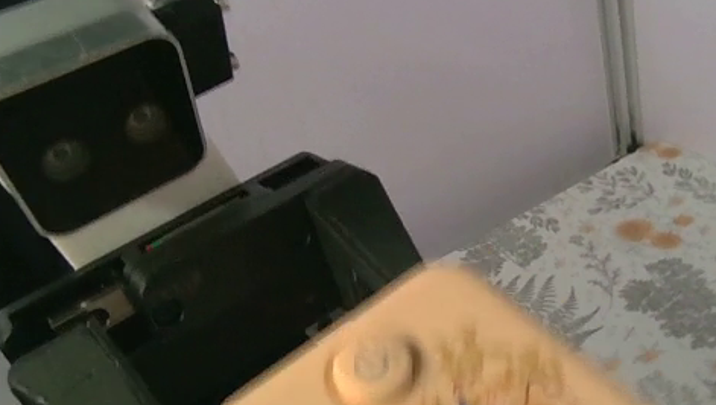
Which is farther from the spot the photo was taken from, the spot at pixel (456, 285) or the spot at pixel (677, 251)?
spot at pixel (677, 251)

Which one is more distant from the lens: the spot at pixel (61, 108) or the spot at pixel (225, 149)?
spot at pixel (225, 149)

What's the camera's distance to the spot at pixel (329, 192)? Report lengths in cm.
18.5

What depth does the camera see the spot at pixel (260, 14) at? Report lengths in cm.
65.9

How much distance separates the camera from the spot at pixel (291, 9)? Report lengths in cm.
66.7

what's the real distance the spot at pixel (225, 149) to the spot at pixel (329, 192)
Report lengths in cm.
53.0

Next, the distance between the spot at pixel (677, 251) and the spot at pixel (260, 14). Report lengths in cm.
48.8

The spot at pixel (61, 108) and the spot at pixel (456, 285): distance? Report lengths in cm.
8.4

